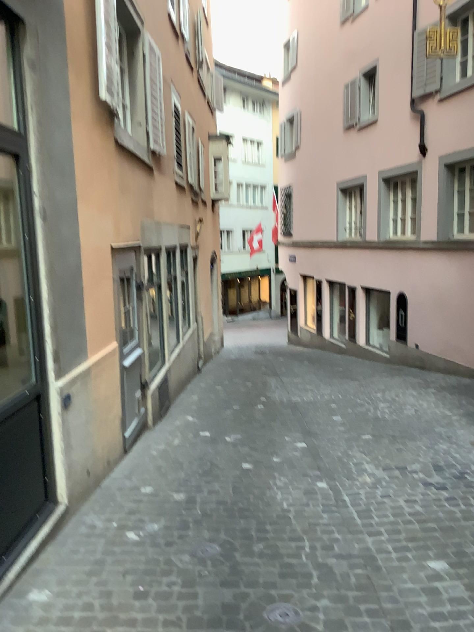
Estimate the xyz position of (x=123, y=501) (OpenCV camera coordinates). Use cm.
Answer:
(-85, 139, 389)

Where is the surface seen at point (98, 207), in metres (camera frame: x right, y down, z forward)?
(-1.15, -0.89, 4.35)

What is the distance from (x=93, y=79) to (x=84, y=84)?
226 millimetres

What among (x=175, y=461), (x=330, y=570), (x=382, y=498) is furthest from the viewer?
(x=175, y=461)

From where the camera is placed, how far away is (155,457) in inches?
193

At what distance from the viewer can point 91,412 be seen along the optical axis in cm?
411

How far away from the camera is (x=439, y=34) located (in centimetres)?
450

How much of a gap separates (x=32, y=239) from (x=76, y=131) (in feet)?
3.74

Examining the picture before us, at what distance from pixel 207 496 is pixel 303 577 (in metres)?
1.29

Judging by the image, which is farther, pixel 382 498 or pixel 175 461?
pixel 175 461

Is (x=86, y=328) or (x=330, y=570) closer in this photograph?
(x=330, y=570)

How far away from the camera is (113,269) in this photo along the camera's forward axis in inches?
192

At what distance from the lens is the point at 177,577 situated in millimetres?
2848

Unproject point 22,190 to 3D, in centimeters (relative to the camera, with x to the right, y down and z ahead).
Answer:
(-129, -74, 315)

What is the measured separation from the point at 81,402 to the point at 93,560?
1223 millimetres

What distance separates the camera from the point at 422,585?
2758 millimetres

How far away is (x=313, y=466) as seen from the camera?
464 centimetres

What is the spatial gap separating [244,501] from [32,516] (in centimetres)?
151

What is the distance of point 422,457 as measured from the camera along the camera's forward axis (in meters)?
4.78

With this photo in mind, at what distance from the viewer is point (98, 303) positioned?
14.2 feet

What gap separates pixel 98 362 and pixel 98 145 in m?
1.81

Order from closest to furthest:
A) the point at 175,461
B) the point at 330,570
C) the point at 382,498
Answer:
1. the point at 330,570
2. the point at 382,498
3. the point at 175,461
